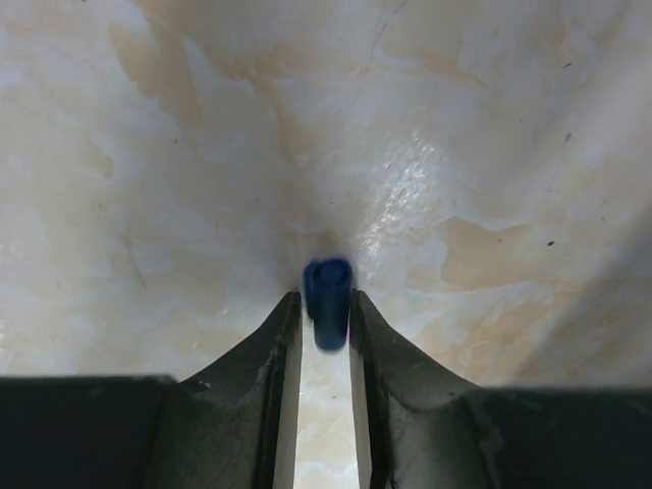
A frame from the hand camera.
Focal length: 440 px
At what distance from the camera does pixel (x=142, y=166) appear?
approx. 123 mm
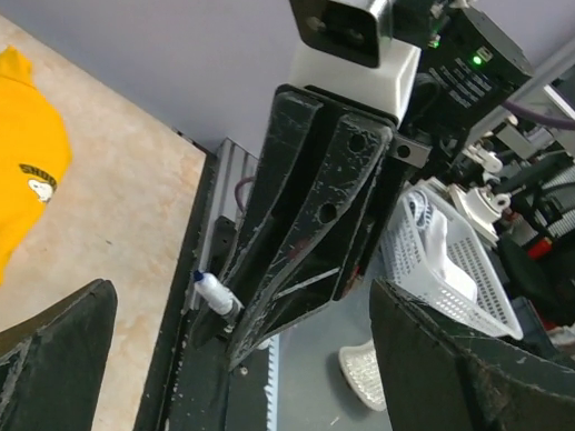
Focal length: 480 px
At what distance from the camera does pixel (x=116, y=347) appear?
approx. 443 mm
